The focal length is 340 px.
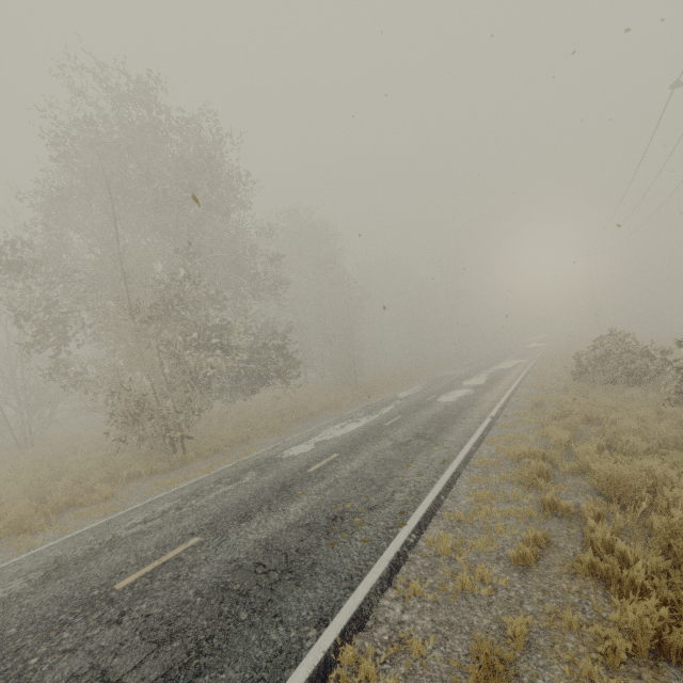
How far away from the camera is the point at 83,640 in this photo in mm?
4469

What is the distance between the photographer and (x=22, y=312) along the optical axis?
45.4ft

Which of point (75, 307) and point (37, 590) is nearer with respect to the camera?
point (37, 590)

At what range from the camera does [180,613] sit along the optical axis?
4762mm

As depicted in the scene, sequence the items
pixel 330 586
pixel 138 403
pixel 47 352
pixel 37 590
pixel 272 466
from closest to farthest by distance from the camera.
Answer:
pixel 330 586 < pixel 37 590 < pixel 272 466 < pixel 138 403 < pixel 47 352

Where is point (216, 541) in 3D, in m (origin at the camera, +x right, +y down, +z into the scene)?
(-2.39, 3.82, 6.52)

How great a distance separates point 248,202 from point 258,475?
1364 centimetres

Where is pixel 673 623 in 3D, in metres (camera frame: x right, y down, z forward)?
(3.76, 3.19, 3.86)

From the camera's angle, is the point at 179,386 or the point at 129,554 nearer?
the point at 129,554

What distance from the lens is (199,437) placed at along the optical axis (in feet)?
57.4

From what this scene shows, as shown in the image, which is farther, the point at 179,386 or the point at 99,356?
the point at 99,356

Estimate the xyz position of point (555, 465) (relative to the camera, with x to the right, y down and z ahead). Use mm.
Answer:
(5350, 3109, 8539)

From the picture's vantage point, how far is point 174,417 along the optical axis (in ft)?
42.5

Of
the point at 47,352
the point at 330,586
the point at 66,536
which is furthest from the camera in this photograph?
the point at 47,352

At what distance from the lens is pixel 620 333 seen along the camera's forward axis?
16.5m

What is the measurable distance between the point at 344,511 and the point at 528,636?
3792 millimetres

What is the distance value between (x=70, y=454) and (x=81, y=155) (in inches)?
546

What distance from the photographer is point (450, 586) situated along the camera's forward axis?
486 centimetres

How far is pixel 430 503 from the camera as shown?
7.18 meters

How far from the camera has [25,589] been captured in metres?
5.84

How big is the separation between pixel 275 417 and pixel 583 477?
13597 mm
